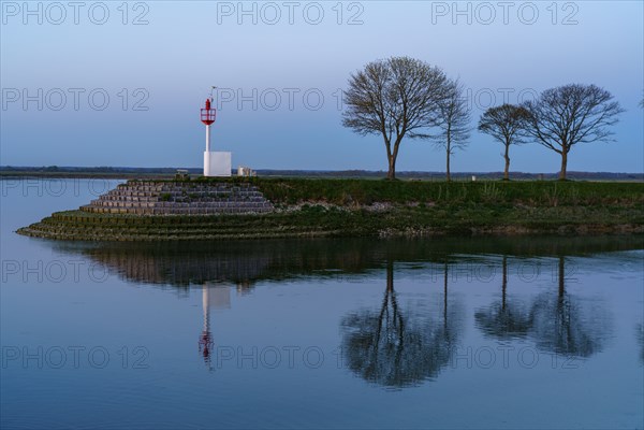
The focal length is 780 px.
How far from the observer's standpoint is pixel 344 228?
43219 millimetres

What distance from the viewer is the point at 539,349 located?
1770 centimetres

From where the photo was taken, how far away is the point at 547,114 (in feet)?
247

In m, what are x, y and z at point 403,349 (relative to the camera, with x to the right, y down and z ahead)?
(1.81, 3.00, 17.38)

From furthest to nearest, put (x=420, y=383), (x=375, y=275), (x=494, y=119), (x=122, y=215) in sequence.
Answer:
(x=494, y=119) → (x=122, y=215) → (x=375, y=275) → (x=420, y=383)

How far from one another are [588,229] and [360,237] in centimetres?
1496

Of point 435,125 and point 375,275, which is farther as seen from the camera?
point 435,125

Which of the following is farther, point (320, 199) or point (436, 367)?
point (320, 199)

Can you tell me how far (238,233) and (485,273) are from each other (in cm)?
1548

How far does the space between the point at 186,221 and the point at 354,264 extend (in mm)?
12668

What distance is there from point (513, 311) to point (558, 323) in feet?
5.49

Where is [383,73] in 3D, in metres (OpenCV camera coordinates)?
(5.09, -11.64, 64.31)

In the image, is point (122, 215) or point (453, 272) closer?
point (453, 272)

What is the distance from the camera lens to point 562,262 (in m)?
32.3

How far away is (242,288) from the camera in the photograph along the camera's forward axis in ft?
82.7

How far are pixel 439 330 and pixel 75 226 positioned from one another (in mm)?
27018

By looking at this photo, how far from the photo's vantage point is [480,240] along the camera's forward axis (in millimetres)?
41562

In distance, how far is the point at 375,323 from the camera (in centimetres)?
2017

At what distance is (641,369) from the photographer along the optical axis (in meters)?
16.1

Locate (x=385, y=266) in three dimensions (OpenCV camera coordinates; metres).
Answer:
(2.52, 2.01, 30.72)

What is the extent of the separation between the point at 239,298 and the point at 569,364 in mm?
10457

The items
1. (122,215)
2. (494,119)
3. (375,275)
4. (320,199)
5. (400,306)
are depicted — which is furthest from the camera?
(494,119)

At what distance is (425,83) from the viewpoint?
64.2 meters
